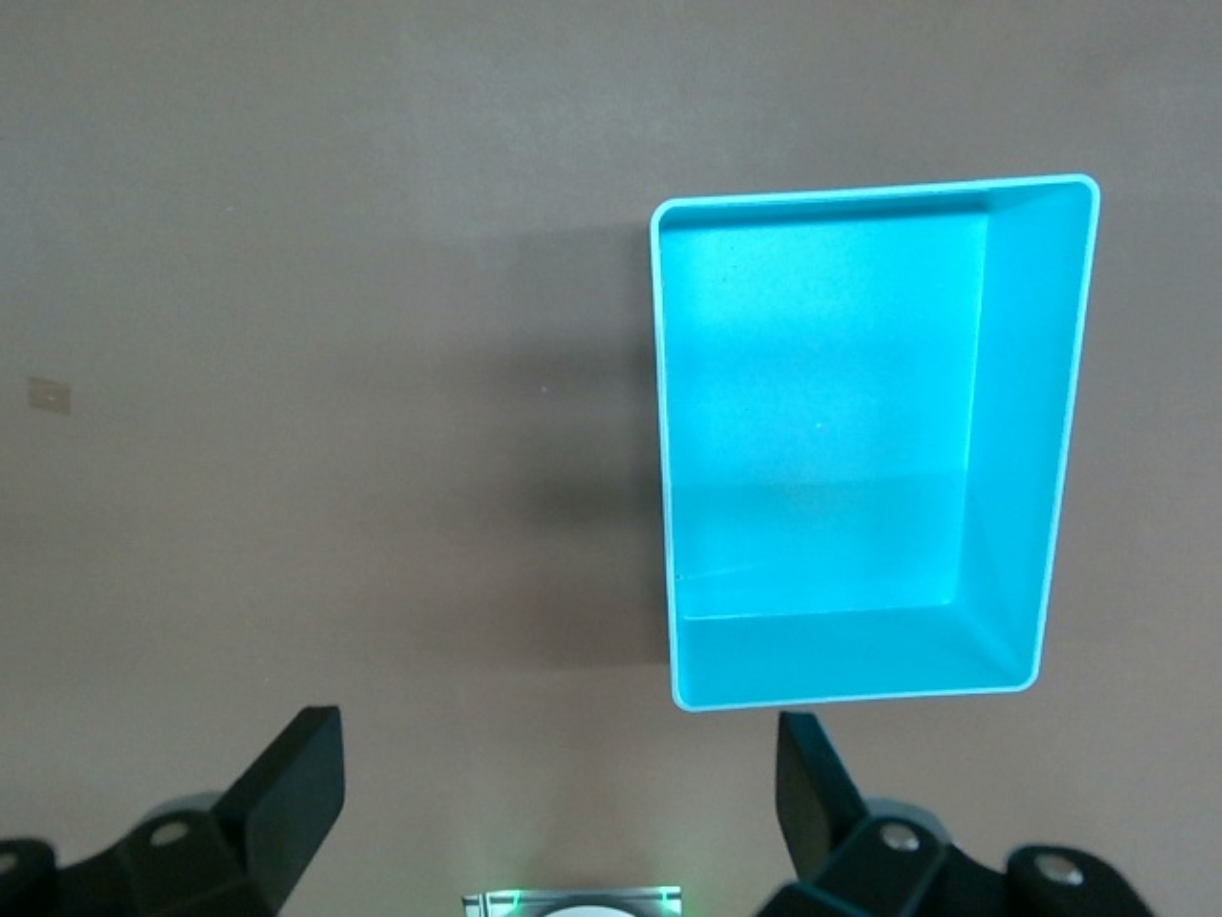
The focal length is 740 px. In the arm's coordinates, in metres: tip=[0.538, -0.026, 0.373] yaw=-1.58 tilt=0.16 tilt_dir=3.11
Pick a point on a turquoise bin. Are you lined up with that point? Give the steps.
Turquoise bin: pixel (871, 344)
Spot straight below the gripper: (596, 402)
Offset right in the picture ≈ 0.193 m
Offset up in the picture ≈ 0.039 m
Picture right, in the arm's axes = (cos(yaw), sin(yaw)) = (cos(-1.58), sin(-1.58)) = (-0.009, -1.000)
Picture up, in the arm's axes = (-sin(yaw), cos(yaw)) = (1.000, -0.009)
Move = offset right · picture right + offset up · picture up = 0.193 · (-0.009, -1.000) + 0.039 · (1.000, -0.009) = (0.037, -0.193) m
Target = tip + move = (0.538, -0.026) + (0.037, -0.193) = (0.575, -0.219) m
Distance to move = √(0.037² + (-0.193)²) = 0.197 m
Lined up (within 0.02 m)? 0.197 ≥ 0.02, so no
